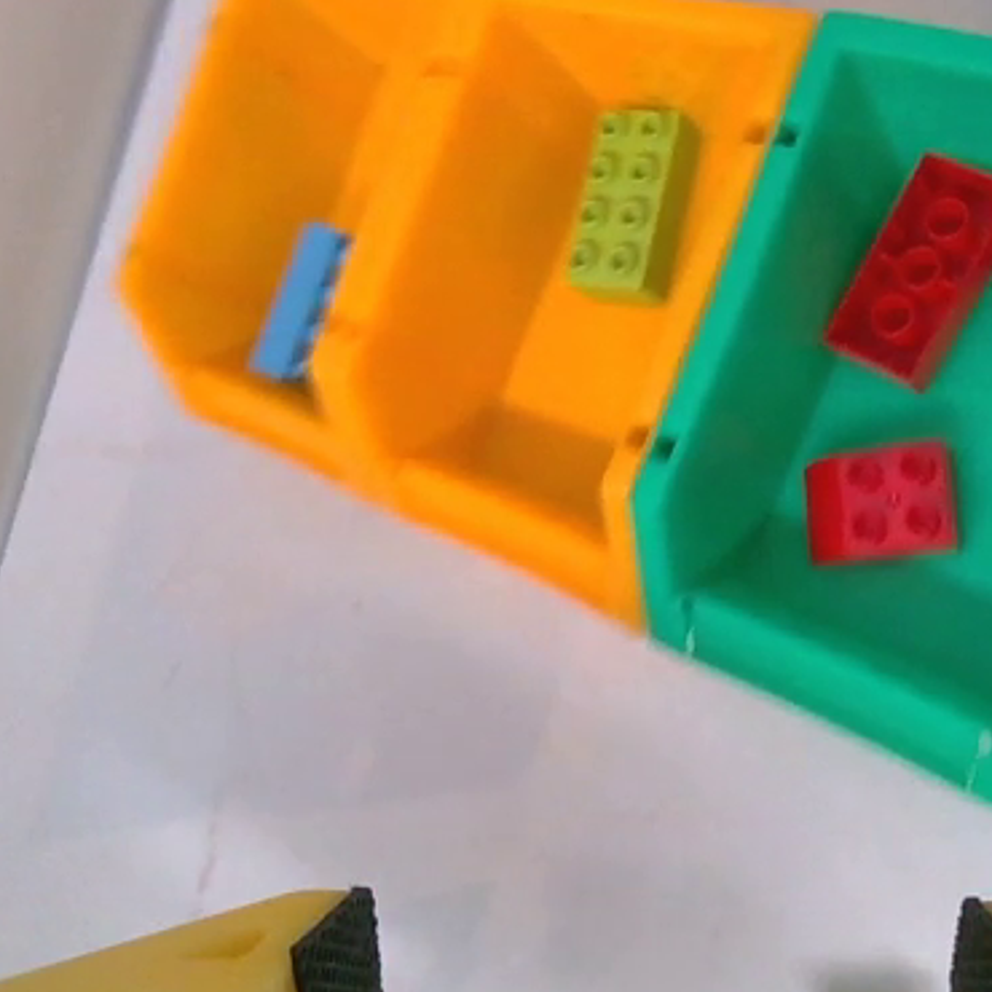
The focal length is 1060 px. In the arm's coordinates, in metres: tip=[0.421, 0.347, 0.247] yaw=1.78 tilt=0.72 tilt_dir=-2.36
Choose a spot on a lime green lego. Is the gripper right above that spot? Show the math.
Lime green lego: at (623, 245)
Where the gripper would land: (988, 782)
Gap right in the image: about -0.117 m
Gap up in the image: about 0.174 m
Image right, in the arm's axes = (cos(yaw), sin(yaw)) = (cos(1.78), sin(1.78)) = (-0.208, 0.978)
Image up, in the arm's axes = (-sin(yaw), cos(yaw)) = (-0.978, -0.208)
Move = gap right * image right + gap up * image up = -0.117 * (-0.208, 0.978) + 0.174 * (-0.978, -0.208) = (-0.146, -0.151) m
New position = tip + move = (0.421, 0.347) + (-0.146, -0.151) = (0.275, 0.196) m
Distance to move = sqrt((-0.146)^2 + (-0.151)^2) = 0.210 m
Lined up (within 0.02 m)? 0.210 >= 0.02, so no
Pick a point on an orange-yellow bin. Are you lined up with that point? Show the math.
Orange-yellow bin: at (408, 138)
Where the gripper would land: (988, 782)
Gap right in the image: about -0.168 m
Gap up in the image: about 0.198 m
Image right, in the arm's axes = (cos(yaw), sin(yaw)) = (cos(1.78), sin(1.78)) = (-0.208, 0.978)
Image up, in the arm's axes = (-sin(yaw), cos(yaw)) = (-0.978, -0.208)
Move = gap right * image right + gap up * image up = -0.168 * (-0.208, 0.978) + 0.198 * (-0.978, -0.208) = (-0.159, -0.205) m
New position = tip + move = (0.421, 0.347) + (-0.159, -0.205) = (0.262, 0.142) m
Distance to move = sqrt((-0.159)^2 + (-0.205)^2) = 0.259 m
Lined up (within 0.02 m)? 0.259 >= 0.02, so no
